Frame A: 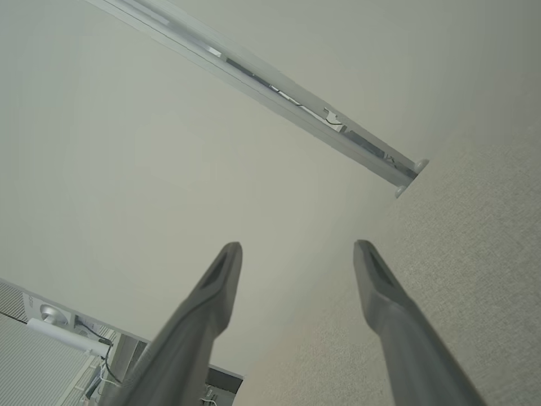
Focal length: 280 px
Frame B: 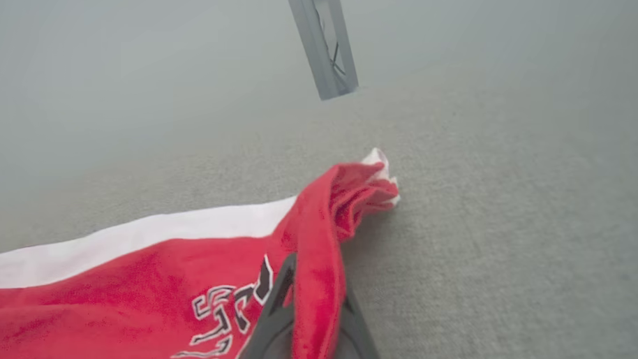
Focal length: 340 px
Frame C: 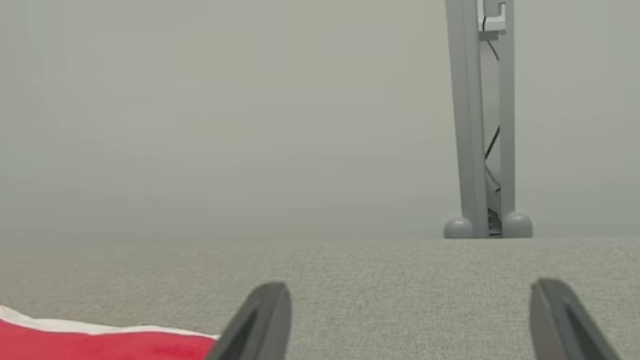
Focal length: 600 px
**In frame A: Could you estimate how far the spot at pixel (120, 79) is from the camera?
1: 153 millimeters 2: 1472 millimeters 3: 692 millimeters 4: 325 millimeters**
3

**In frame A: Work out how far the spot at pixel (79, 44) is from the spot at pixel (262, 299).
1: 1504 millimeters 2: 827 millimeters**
2

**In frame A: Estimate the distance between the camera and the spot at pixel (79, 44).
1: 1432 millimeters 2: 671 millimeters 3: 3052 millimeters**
2

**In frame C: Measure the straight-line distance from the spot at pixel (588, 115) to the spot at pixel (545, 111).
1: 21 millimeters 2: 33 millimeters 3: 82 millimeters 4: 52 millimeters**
4

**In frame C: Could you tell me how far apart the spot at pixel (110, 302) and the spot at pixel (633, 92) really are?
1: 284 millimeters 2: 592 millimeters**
2

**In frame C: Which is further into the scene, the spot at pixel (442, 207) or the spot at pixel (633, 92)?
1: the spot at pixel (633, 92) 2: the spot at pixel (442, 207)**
2

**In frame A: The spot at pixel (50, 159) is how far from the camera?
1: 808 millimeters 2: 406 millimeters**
1

